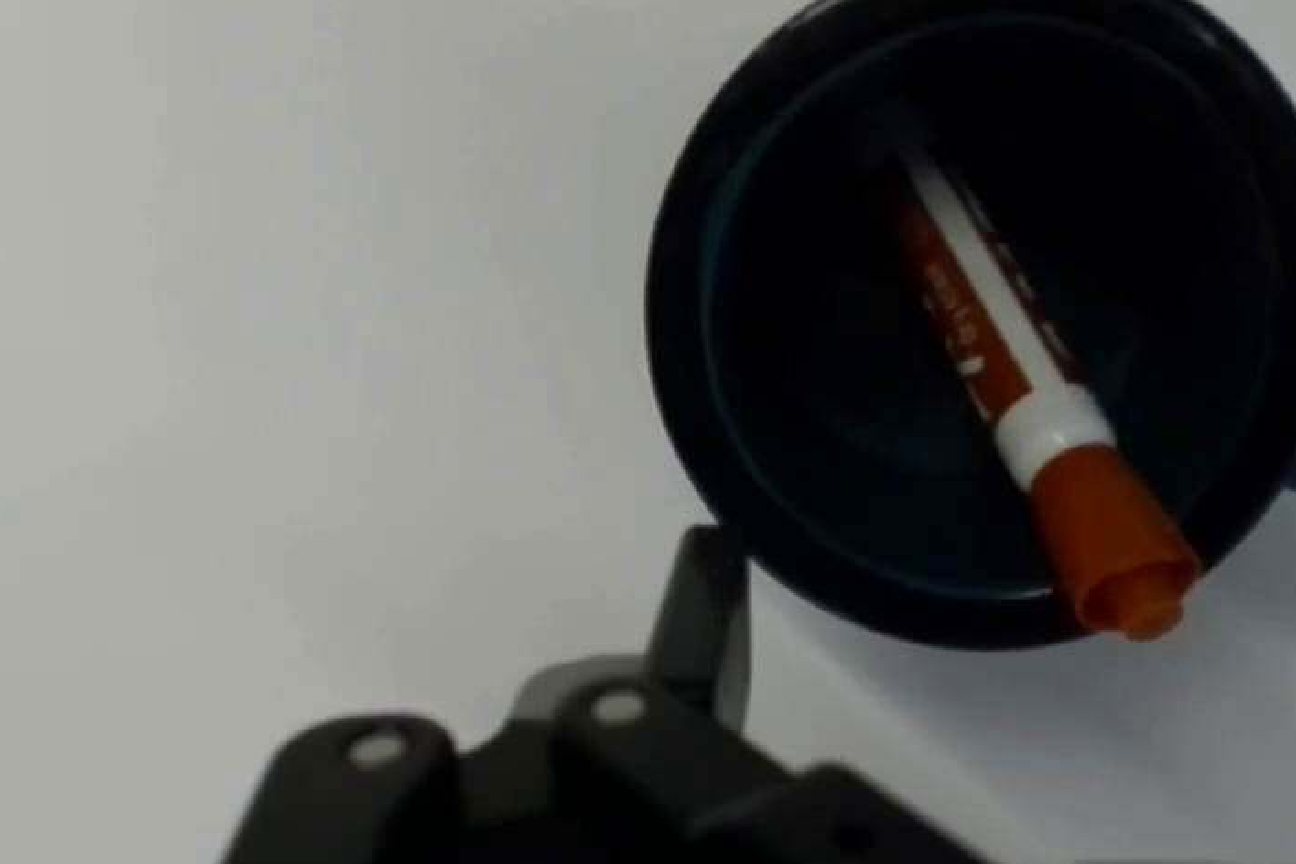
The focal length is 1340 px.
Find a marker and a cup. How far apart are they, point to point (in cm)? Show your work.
Marker: at (1112, 539), depth ≈ 18.4 cm
Cup: at (1128, 145), depth ≈ 23.6 cm
Offset across the image ≈ 6.6 cm
Depth offset = 23.6 − 18.4 = 5.2 cm
Distance = √(offset across the image² + depth offset²) = √(6.6² + 5.2²) = 8.4 cm
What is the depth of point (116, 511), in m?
0.299
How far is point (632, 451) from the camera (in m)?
0.295
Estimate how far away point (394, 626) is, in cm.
30.3
